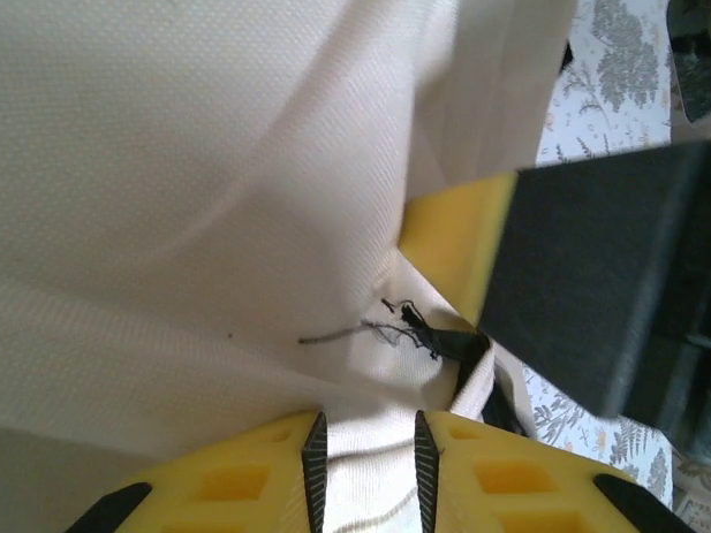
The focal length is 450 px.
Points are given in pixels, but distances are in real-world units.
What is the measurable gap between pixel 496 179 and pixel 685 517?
634 mm

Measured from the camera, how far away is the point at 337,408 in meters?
0.127

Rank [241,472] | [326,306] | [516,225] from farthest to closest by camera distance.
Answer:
[326,306]
[516,225]
[241,472]

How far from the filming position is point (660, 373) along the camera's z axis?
0.296ft

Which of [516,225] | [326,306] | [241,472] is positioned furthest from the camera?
[326,306]

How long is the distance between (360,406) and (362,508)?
0.105 ft

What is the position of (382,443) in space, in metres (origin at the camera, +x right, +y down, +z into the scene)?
(0.008, 0.054, 0.137)

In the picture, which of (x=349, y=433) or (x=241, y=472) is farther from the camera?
(x=349, y=433)

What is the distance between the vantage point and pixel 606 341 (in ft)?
0.289

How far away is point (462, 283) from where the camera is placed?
0.102m

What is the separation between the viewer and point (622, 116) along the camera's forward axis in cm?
35.7

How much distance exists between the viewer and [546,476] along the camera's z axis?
0.067 m

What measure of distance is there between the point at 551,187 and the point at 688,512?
625mm

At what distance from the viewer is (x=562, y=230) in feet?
0.304

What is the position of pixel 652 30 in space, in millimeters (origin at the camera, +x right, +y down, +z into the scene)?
(260, -207, 385)

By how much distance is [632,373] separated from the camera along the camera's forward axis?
0.091m

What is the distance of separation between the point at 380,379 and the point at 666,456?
500 mm

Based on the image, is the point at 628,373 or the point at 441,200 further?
the point at 441,200

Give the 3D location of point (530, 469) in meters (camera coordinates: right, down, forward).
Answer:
(0.028, 0.032, 0.070)

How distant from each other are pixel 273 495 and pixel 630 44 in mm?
437

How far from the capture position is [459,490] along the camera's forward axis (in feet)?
0.204
